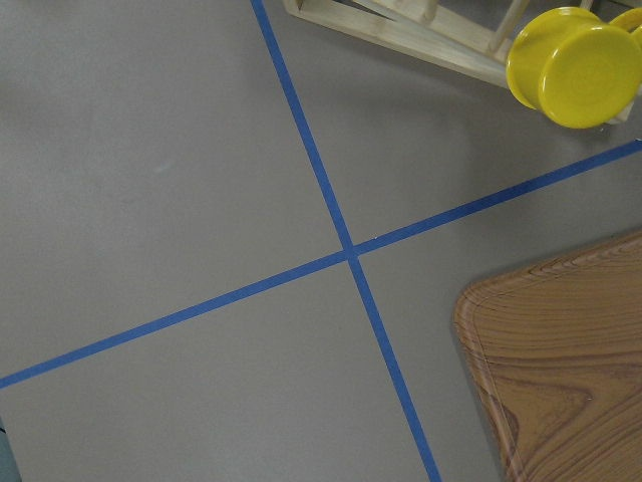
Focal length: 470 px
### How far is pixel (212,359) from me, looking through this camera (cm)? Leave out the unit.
44.7

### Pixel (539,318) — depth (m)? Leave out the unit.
0.392

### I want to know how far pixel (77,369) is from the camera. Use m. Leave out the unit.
0.466

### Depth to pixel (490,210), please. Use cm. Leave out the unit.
41.2

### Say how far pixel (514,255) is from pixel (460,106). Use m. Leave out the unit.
0.140

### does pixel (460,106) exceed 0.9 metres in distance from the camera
No.

